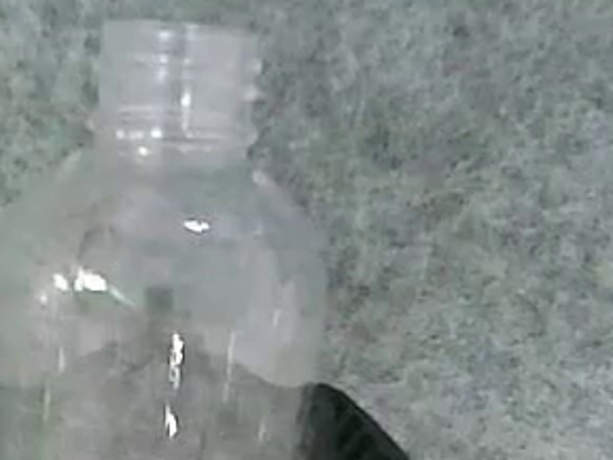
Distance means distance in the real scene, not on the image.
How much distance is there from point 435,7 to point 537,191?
31 mm

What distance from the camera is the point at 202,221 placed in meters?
0.125

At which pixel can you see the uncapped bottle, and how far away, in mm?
(151, 306), 126 mm

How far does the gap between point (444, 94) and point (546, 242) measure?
0.093 ft

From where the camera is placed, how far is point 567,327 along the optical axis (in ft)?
0.501

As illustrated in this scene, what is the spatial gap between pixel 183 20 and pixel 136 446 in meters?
0.059

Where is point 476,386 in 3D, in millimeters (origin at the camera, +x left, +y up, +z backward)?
(-26, -24, -152)

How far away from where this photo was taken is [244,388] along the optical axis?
133mm

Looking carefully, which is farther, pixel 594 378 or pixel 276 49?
pixel 594 378

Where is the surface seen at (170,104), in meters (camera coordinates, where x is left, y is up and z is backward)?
(0.017, 0.016, -0.123)

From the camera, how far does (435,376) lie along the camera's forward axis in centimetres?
15.0

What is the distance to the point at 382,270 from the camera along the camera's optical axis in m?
0.143

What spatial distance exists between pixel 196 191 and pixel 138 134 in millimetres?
11

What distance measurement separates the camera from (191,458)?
134 mm

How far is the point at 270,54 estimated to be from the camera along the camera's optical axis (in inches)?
5.12

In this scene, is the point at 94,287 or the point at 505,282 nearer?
the point at 94,287

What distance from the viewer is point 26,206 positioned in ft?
0.410
